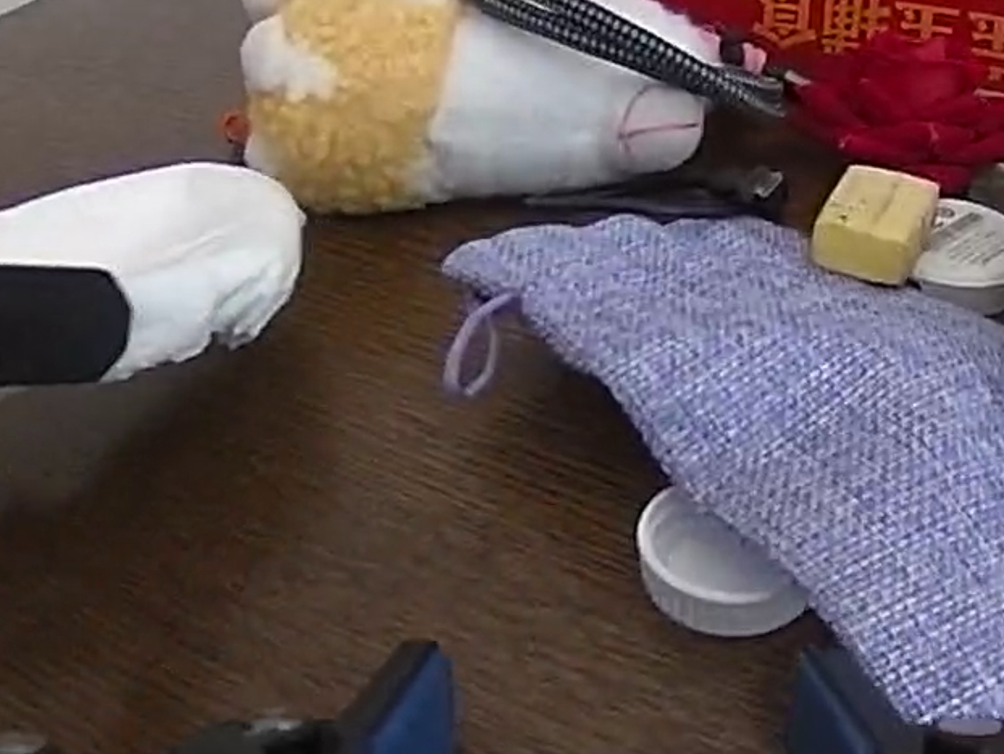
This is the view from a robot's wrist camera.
To move the purple cloth pouch farther from the middle of the picture, which way would it have to go, left or right?
Options: right | left
right
From the viewpoint of someone facing the lens, which side is the red fabric flower at pixel 916,100 on when compared to the white cap at pixel 714,543, left or right?
Options: right | left
left
Turned upside down by a half turn, would the image show the red fabric flower at pixel 916,100 in its left half?
Options: yes | no
yes
If the camera moved only as far as the purple cloth pouch is away, would it still fall short of the red fabric flower at pixel 916,100?
Options: no | yes
yes
Viewed upside down, would the purple cloth pouch look lower in the photo than the red fabric flower at pixel 916,100?
Options: no | yes
no
In a NumPy image array indexed as img[row, col] with row 0 at the top, is the row index of the red fabric flower at pixel 916,100 larger than that of the purple cloth pouch?
Options: no | yes
no
